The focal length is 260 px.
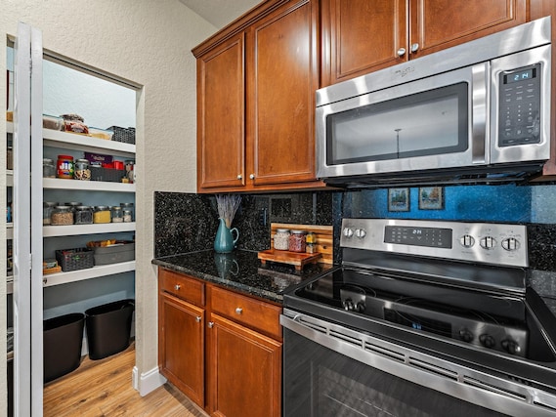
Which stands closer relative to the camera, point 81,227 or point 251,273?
point 251,273

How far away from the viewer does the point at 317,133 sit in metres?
1.27

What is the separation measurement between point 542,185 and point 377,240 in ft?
2.19

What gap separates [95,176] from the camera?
2.09m

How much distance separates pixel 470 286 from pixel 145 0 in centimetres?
244

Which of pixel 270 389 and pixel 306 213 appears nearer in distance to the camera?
pixel 270 389

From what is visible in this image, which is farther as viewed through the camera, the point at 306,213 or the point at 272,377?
the point at 306,213

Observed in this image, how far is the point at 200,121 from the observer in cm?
200

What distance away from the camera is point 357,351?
33.4 inches

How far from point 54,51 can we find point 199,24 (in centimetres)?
107

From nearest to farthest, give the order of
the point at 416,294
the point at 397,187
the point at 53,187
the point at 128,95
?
1. the point at 416,294
2. the point at 397,187
3. the point at 53,187
4. the point at 128,95

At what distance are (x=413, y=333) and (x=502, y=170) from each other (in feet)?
2.07

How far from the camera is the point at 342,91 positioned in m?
1.19

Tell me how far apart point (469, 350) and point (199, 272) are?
1.18 m

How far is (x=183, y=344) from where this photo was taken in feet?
5.17

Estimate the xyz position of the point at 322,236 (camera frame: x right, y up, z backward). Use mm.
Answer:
(275, -172, -1618)

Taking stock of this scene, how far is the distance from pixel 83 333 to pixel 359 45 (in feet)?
8.93

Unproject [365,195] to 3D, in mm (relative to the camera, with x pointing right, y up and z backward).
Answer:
(485, 71, -1465)

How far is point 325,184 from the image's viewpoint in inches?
53.2

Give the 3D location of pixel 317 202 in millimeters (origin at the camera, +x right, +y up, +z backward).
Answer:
(246, 37, -1666)

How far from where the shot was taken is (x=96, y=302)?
7.51 ft

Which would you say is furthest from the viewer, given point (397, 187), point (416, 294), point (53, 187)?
point (53, 187)

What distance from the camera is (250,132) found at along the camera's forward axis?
166 cm
